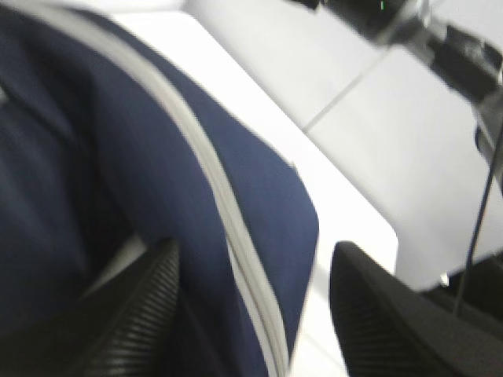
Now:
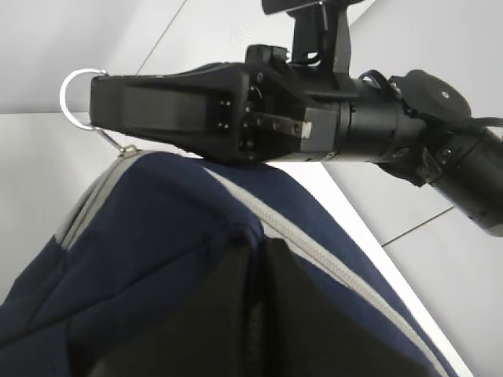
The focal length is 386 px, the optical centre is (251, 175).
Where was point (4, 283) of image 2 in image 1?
out of view
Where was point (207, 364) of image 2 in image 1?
on the gripper
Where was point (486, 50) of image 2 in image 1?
out of view
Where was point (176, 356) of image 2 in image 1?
on the gripper
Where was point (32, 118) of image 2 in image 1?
out of view
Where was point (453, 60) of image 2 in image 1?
out of view
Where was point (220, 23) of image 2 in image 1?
out of view
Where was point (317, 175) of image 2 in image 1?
[238, 72]
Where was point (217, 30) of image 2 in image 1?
out of view
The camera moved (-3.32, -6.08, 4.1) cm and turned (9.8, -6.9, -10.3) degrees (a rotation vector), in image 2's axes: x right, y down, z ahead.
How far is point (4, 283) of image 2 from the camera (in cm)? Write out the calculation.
Match in image 1: out of view, so can't triangulate
Depth by eye ≈ 27.5 cm
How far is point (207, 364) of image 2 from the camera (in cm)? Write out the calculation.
Match in image 1: it moves with the camera, so can't triangulate
Depth by eye ≈ 5.6 cm
